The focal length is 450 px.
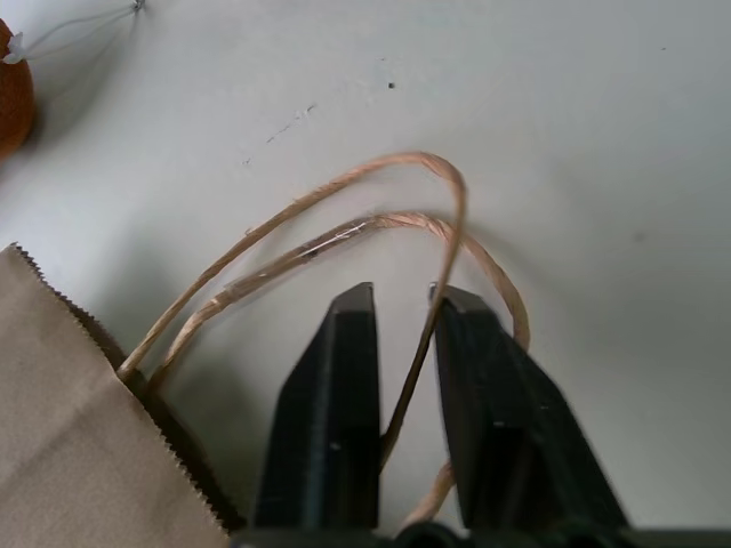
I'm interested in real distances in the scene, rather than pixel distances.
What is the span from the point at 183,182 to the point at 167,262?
0.097ft

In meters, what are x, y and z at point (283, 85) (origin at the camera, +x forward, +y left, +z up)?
(0.151, 0.027, 0.065)

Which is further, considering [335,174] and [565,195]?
[335,174]

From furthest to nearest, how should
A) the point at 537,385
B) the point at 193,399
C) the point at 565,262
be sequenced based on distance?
the point at 193,399 → the point at 565,262 → the point at 537,385

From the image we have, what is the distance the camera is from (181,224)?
145mm

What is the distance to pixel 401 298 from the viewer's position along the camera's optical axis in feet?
0.37

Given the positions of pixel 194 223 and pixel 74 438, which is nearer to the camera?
pixel 74 438

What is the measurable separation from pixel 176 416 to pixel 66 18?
0.649 feet

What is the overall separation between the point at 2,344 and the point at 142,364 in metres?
0.04

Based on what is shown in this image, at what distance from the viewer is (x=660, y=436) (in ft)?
0.27

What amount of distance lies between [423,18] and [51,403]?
0.496 feet

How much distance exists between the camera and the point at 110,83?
0.601 feet

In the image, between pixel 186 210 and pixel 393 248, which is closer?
pixel 393 248

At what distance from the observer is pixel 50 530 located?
0.10m

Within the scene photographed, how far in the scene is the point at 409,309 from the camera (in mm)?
110

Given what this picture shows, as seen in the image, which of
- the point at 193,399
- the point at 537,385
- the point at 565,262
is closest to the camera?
the point at 537,385

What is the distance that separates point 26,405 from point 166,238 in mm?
60

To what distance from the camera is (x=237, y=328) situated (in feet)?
0.42

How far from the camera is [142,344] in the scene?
0.13 m

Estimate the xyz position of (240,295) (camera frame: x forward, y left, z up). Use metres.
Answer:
(0.131, 0.036, -0.005)

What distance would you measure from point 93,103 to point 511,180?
0.17m

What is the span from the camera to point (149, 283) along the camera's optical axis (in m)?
0.14

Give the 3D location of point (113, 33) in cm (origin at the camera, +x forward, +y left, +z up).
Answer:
(19.2, 10.9, 10.6)
